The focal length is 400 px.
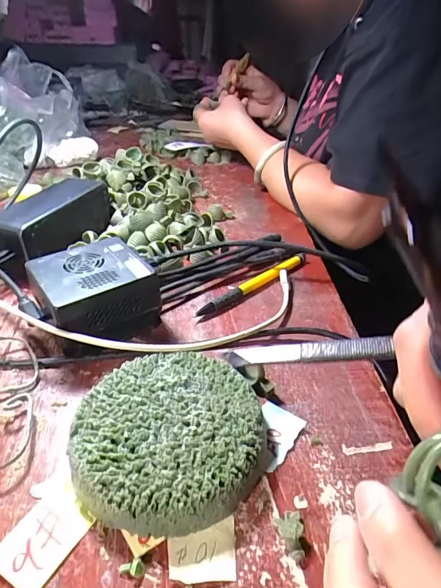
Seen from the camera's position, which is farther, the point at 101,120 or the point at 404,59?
the point at 101,120

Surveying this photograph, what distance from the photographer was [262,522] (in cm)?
19.3

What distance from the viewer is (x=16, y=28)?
1.015 metres

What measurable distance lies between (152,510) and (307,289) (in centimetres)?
23.3

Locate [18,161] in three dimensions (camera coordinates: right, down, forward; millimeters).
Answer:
(-299, -196, 592)

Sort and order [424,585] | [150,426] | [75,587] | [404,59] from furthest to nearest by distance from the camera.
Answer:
1. [404,59]
2. [150,426]
3. [75,587]
4. [424,585]

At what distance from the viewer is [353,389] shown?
0.263 metres

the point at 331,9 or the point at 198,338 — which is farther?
the point at 331,9

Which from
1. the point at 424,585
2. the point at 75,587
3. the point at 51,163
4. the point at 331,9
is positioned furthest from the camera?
the point at 51,163

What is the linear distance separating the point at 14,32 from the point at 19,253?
3.247 feet

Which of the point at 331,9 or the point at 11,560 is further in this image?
the point at 331,9

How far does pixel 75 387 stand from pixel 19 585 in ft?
0.375

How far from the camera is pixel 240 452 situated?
201mm

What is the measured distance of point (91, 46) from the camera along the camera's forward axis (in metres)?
0.971

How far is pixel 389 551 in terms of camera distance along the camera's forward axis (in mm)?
100

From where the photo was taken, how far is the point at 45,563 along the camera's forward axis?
177 millimetres

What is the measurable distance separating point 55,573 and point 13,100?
1.943 ft

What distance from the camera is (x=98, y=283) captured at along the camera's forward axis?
0.280m

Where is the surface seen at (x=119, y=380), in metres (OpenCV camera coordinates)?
(-0.061, 0.051, 0.238)

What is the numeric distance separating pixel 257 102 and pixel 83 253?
0.528 metres

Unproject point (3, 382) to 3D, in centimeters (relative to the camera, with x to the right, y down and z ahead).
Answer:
(-14.6, 6.0, 27.0)

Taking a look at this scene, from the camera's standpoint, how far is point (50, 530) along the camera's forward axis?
0.619 ft

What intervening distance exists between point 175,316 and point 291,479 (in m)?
0.159
